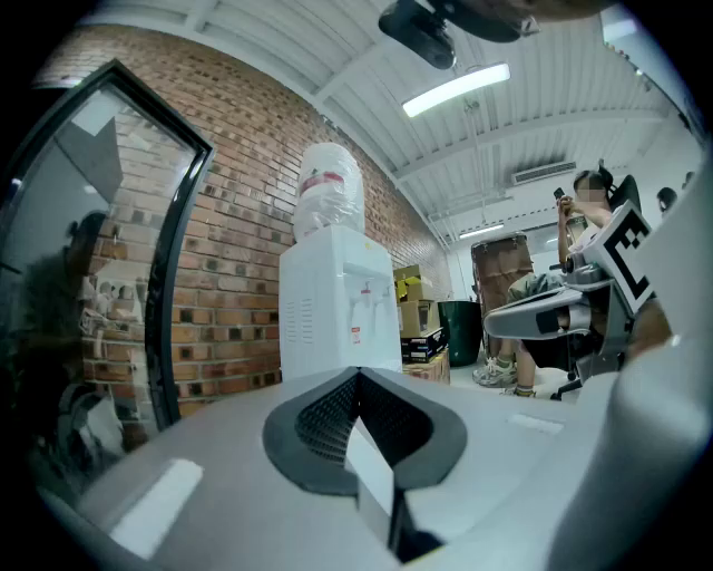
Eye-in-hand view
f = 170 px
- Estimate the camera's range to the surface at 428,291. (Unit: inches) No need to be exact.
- I'd estimate 44 inches.
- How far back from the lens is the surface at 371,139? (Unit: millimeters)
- Roughly 1923 millimeters.
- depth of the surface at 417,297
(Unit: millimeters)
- About 1003 millimeters.
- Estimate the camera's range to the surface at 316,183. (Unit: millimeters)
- I'd say 524 millimeters.
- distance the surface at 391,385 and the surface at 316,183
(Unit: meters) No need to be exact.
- That's roughly 0.62 meters.
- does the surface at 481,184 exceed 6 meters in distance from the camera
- No
